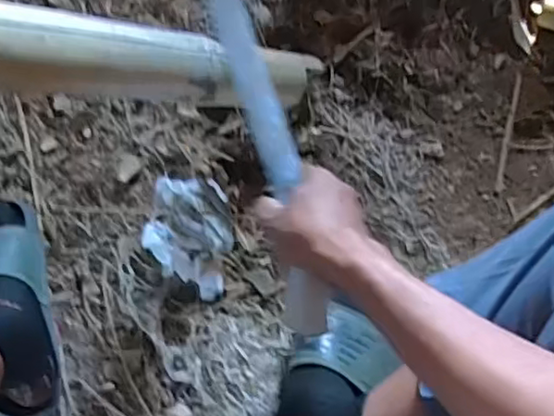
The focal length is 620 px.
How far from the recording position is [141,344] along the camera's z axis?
74.9cm

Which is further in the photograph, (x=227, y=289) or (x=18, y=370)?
(x=227, y=289)

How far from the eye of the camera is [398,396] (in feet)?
1.714

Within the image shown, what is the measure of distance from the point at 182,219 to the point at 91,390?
234mm

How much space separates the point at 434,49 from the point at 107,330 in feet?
1.836

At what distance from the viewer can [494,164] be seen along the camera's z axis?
30.50 inches

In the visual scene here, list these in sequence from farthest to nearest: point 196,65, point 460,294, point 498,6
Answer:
point 498,6 > point 196,65 > point 460,294

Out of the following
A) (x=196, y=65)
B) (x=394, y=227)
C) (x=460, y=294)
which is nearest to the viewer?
(x=460, y=294)

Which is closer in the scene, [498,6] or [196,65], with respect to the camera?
[196,65]

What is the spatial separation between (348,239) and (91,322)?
1.435 feet

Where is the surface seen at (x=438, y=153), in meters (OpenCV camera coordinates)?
(0.203, -0.068, 0.781)

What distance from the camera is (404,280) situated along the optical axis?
43.2 cm

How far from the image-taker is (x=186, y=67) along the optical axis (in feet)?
1.954

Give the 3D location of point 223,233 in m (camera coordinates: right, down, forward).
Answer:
(-0.066, 0.031, 0.761)

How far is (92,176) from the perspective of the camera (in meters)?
0.828

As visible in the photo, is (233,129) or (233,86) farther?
(233,129)

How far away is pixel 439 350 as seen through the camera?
38.5cm

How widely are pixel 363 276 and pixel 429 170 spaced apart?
371 millimetres

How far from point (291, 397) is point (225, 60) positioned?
0.344m

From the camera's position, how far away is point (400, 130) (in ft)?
2.592

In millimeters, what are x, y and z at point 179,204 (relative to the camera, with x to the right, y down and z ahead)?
(-123, -5, 781)

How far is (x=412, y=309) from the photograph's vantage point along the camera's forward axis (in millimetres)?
408

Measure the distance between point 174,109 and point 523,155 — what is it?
0.452m
